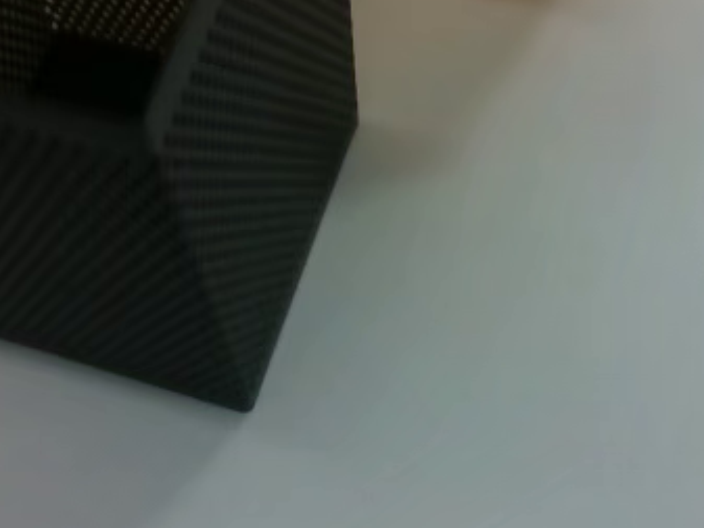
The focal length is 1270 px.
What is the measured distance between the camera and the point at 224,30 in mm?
175

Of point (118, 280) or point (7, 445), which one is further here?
point (7, 445)

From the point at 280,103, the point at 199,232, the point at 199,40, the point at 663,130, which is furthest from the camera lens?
the point at 663,130

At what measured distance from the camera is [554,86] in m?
0.280

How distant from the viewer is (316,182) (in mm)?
253

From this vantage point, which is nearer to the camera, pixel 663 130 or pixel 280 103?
pixel 280 103

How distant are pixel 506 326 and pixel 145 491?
0.078 metres

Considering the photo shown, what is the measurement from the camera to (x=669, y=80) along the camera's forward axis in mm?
279

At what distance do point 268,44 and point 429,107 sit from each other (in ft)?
0.288

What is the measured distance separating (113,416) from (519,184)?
9.7 cm

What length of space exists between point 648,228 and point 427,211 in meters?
0.045

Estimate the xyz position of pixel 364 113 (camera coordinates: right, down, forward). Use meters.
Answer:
(0.003, -0.033, 0.280)

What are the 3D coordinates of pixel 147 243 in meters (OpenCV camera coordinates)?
(-0.031, -0.003, 0.192)

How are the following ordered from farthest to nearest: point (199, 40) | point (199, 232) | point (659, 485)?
point (659, 485) → point (199, 232) → point (199, 40)

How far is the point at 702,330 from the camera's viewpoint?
25.4 cm

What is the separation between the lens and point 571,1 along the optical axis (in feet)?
0.951

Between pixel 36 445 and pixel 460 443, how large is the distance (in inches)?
3.27

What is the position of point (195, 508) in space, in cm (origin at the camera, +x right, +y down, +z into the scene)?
(-3.0, 4.7, 24.3)

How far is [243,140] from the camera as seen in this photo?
0.199 metres

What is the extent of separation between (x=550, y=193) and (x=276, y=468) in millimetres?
82

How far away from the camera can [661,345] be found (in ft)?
0.829

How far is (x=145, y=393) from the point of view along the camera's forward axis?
0.831ft

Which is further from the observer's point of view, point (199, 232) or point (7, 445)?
point (7, 445)
